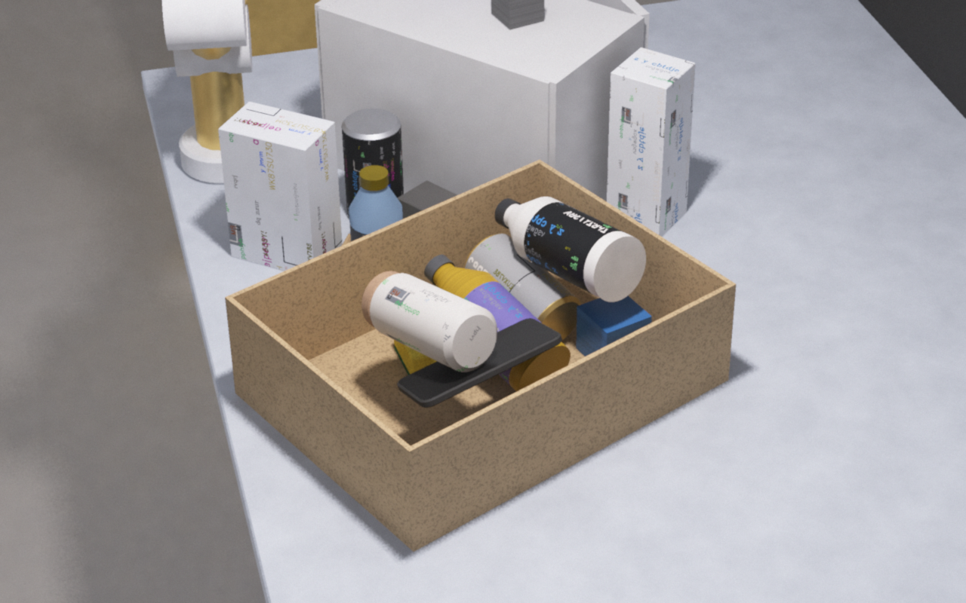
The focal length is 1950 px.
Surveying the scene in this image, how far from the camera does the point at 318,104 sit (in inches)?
95.95

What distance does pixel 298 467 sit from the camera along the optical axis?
1875 millimetres

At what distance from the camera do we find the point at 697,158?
232.4 centimetres

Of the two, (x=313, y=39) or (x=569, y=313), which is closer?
(x=569, y=313)

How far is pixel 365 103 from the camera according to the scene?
2230 mm

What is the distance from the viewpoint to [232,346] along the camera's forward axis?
6.327 ft

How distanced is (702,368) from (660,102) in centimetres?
31.6

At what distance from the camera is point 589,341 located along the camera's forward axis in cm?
198.6

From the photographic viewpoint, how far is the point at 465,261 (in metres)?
2.09

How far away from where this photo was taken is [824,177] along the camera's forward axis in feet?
7.50

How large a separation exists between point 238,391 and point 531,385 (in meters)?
0.34

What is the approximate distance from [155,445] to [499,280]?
149.9cm

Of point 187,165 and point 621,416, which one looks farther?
point 187,165

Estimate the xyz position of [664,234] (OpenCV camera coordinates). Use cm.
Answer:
(20.4, -7.6, 219.3)

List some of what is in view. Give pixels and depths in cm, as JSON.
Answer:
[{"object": "phone", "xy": [501, 359], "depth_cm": 183.1}, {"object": "bottle", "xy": [574, 246], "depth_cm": 192.6}]

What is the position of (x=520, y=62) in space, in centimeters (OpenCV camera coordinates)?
(4.0, -25.7, 209.1)

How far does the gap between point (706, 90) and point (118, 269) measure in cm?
168.1
